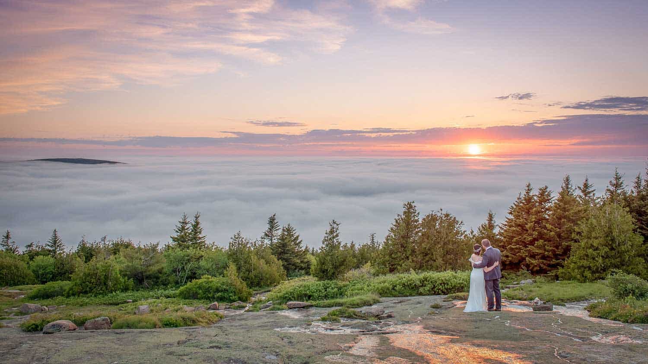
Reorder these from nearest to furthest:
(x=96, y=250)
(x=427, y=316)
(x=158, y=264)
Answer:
(x=427, y=316) → (x=158, y=264) → (x=96, y=250)

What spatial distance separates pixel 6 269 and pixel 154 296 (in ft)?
47.2

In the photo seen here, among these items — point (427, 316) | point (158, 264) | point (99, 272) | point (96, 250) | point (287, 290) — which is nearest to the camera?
point (427, 316)

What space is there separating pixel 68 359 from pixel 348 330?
6.43m

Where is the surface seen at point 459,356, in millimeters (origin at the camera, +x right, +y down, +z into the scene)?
(2669, 3435, 7688)

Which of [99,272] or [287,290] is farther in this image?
[99,272]

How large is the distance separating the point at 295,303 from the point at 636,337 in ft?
35.5

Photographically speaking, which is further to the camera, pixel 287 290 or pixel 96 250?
pixel 96 250

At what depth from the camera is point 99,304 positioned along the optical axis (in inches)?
791

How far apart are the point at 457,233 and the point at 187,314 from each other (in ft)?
60.5

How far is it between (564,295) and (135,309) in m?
17.3

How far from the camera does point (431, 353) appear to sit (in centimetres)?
791

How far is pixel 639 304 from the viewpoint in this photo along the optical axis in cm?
1100

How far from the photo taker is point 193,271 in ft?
92.6

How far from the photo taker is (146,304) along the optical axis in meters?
19.0

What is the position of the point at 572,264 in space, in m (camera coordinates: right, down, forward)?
(12.70, 4.21, 19.97)

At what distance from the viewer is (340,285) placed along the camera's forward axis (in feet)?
63.4

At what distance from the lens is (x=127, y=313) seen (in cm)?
1509

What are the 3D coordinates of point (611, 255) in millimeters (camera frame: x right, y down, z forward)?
(13922, 3588, 18891)

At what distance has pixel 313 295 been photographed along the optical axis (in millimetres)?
18125

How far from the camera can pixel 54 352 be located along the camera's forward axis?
7996 mm

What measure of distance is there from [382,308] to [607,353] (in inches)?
274
